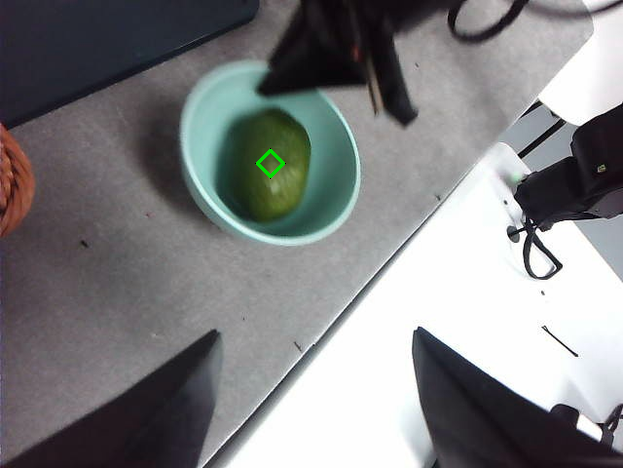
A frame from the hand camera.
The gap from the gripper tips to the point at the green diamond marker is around 19cm.
